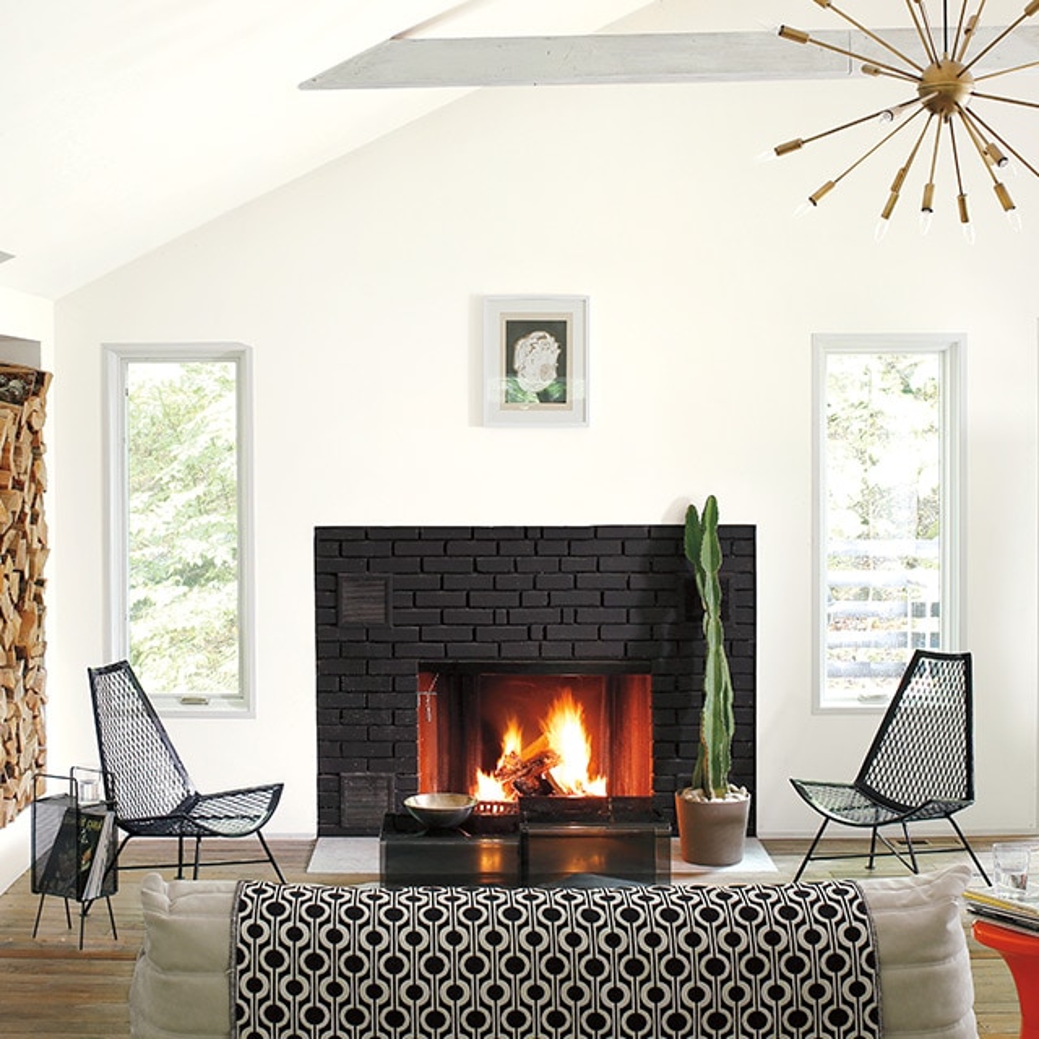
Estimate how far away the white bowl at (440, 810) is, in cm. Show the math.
Opposite edges: (404, 805), (476, 805)
Real span ≈ 24.6 cm
Apparent span = 476 - 404 = 72 px
Focal length ≈ 1350 px
Distance = focal length · real span / apparent span = 1350 · 24.6 / 72 = 461.2 cm
